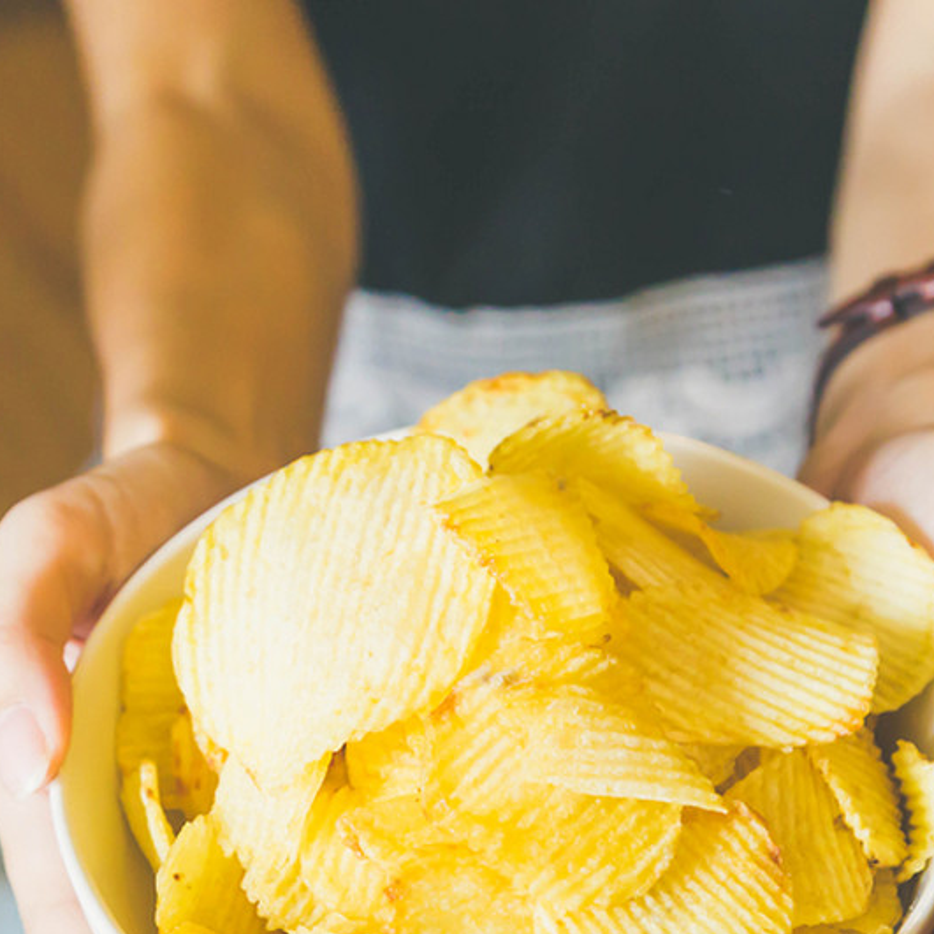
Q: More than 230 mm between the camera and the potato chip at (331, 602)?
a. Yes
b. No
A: a. Yes
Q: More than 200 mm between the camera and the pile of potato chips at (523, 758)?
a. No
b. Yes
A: b. Yes
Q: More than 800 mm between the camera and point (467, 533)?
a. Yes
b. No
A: b. No
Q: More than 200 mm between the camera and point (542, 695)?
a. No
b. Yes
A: b. Yes
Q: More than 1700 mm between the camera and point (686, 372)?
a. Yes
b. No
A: b. No
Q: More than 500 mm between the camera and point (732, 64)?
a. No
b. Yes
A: b. Yes
